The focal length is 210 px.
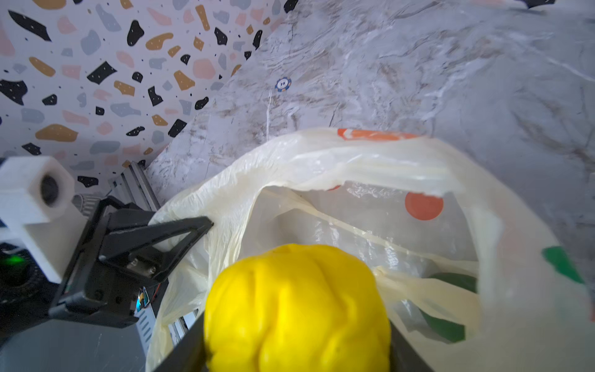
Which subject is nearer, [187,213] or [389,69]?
[187,213]

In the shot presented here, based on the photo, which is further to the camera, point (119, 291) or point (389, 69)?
point (389, 69)

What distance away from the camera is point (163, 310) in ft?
0.612

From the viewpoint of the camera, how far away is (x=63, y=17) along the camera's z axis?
384 mm

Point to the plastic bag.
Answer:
(354, 161)

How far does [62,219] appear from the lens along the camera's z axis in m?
0.162

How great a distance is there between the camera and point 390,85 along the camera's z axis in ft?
1.273

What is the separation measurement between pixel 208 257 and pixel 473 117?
1.339 ft

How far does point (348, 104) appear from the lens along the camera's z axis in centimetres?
40.5

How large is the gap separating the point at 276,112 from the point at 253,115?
0.061 m

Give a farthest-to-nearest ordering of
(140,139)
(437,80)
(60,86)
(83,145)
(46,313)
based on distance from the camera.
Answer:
(140,139)
(83,145)
(60,86)
(437,80)
(46,313)

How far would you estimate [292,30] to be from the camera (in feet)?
1.816

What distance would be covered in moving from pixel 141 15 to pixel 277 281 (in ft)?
2.036

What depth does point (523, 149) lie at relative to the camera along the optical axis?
27.9 centimetres

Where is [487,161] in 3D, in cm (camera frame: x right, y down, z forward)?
(26.9, -3.0, 28.8)

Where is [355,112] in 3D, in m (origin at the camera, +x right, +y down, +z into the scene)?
(0.118, -0.127, 0.393)

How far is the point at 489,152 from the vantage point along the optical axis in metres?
0.292

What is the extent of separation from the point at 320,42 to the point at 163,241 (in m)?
0.513
